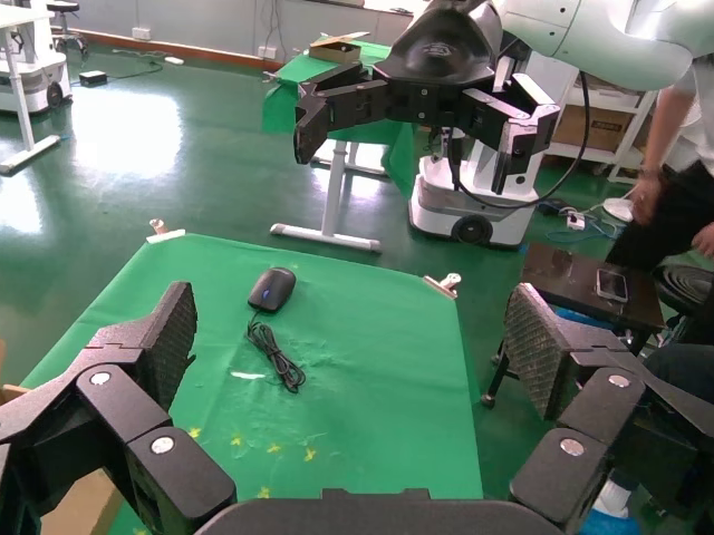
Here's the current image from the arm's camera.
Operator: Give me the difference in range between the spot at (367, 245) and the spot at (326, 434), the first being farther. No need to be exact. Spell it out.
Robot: one hundred seventy-two centimetres
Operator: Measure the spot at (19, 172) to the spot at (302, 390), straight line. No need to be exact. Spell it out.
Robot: two hundred sixty-two centimetres
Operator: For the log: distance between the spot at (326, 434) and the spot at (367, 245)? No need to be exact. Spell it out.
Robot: one hundred seventy-five centimetres
